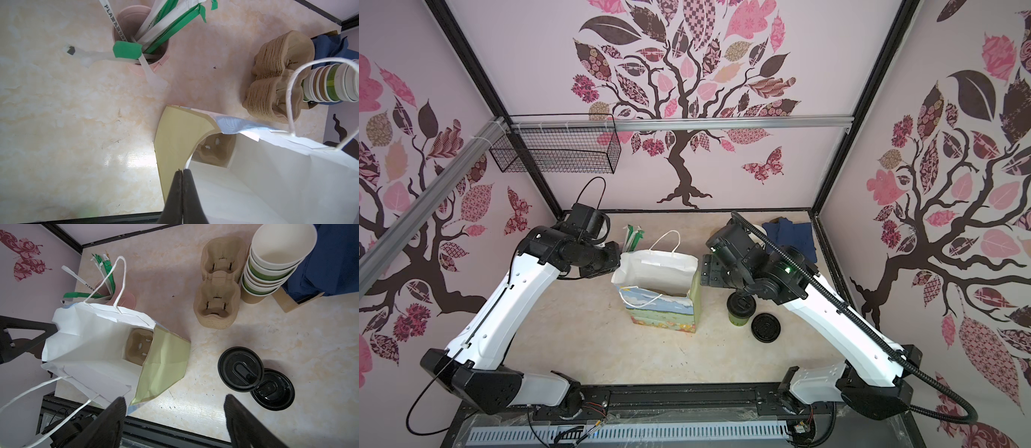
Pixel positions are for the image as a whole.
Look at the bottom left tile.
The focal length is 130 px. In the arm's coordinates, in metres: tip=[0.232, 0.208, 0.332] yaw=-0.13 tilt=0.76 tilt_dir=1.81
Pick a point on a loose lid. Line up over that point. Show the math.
Loose lid: at (273, 392)
Where the gripper would land: (206, 370)
Error right in the image ≈ 0.162 m
Error up in the image ≈ -0.047 m
Image right, in the arm's axes = (cos(yaw), sin(yaw)) = (cos(-0.13), sin(-0.13)) = (0.992, -0.130)
Image up, in the arm's axes = (-sin(yaw), cos(yaw)) = (0.130, 0.992)
Move = error right × image right + error up × image up = 0.162 × (0.992, -0.130) + (-0.047) × (0.130, 0.992) = (0.155, -0.068) m
New position = tip + move = (0.232, 0.208) + (0.155, -0.068) = (0.387, 0.140) m
Distance to move = √(0.155² + (-0.068)²) = 0.169 m
Lined up before the move (within 0.02 m)? 0.169 ≥ 0.02, so no
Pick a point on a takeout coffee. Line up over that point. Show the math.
Takeout coffee: at (240, 368)
Where the gripper would land: (206, 370)
Error right in the image ≈ 0.078 m
Error up in the image ≈ 0.013 m
Image right, in the arm's axes = (cos(yaw), sin(yaw)) = (cos(-0.13), sin(-0.13)) = (0.992, -0.130)
Image up, in the arm's axes = (-sin(yaw), cos(yaw)) = (0.130, 0.992)
Move = error right × image right + error up × image up = 0.078 × (0.992, -0.130) + 0.013 × (0.130, 0.992) = (0.079, 0.003) m
New position = tip + move = (0.232, 0.208) + (0.079, 0.003) = (0.311, 0.211) m
Distance to move = √(0.079² + 0.003²) = 0.079 m
Lined up before the move (within 0.02 m)? 0.079 ≥ 0.02, so no
